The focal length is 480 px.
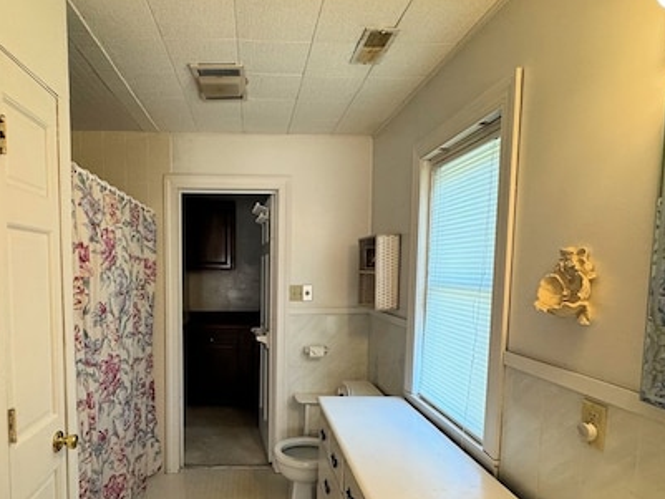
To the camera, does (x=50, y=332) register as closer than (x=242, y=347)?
Yes

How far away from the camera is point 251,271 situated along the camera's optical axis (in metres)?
5.13

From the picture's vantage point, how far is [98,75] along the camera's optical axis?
2.19 meters

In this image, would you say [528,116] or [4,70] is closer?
[4,70]

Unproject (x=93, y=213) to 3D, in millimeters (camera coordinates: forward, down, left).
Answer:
(1911, -153, 1008)

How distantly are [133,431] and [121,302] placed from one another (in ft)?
2.65

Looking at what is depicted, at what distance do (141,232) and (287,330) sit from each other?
1166 millimetres

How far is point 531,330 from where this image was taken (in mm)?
1556

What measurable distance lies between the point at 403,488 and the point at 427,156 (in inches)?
60.5

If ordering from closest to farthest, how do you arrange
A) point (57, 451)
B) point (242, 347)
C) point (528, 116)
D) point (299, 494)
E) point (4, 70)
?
1. point (4, 70)
2. point (57, 451)
3. point (528, 116)
4. point (299, 494)
5. point (242, 347)

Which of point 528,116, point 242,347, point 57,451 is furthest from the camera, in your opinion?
point 242,347

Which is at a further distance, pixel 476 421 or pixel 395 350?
pixel 395 350

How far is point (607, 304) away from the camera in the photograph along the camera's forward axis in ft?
4.14

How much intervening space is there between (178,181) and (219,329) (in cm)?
201

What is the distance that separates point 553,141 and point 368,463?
1.15 m

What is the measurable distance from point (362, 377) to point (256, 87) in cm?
201

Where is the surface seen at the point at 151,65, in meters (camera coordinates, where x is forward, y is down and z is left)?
(2.14, -0.81, 0.82)

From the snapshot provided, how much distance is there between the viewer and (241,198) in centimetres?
506

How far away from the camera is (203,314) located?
492 centimetres

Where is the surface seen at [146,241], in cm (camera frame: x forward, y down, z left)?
(284, -5, 116)

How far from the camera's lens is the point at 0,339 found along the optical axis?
3.45ft

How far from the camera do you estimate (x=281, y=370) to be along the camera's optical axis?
321 cm

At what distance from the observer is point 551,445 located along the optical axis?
1.41 meters
